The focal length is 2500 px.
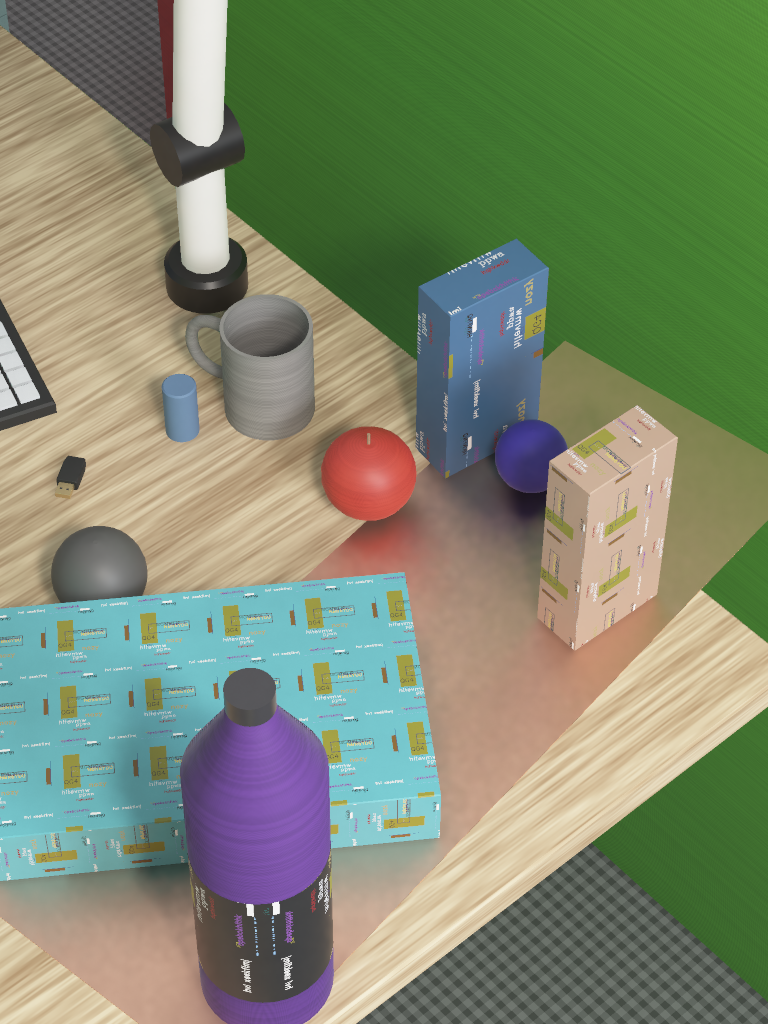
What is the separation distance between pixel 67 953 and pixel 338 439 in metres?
0.453

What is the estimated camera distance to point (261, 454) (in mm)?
1960

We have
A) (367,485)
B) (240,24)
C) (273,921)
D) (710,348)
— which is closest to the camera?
(273,921)

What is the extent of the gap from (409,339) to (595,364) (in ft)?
1.819

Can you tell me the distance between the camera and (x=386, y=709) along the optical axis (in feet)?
5.677

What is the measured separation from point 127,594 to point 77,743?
143mm

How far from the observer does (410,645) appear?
1.768 metres

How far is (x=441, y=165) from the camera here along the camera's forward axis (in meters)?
2.342

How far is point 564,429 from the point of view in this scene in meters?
1.978

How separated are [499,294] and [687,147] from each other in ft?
0.984

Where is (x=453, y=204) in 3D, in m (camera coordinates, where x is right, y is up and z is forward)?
(0.066, 0.290, 2.361)

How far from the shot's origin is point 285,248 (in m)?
2.665

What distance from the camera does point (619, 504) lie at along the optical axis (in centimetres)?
173.8

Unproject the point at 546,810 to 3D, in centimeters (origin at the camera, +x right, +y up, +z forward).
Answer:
(11.3, -20.8, 173.8)

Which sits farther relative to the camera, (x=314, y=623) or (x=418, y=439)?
(x=418, y=439)

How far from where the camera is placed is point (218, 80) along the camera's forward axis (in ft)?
6.205

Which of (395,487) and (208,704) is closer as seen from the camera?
(208,704)

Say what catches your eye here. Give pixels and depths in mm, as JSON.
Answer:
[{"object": "box", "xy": [479, 355], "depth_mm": 1863}]
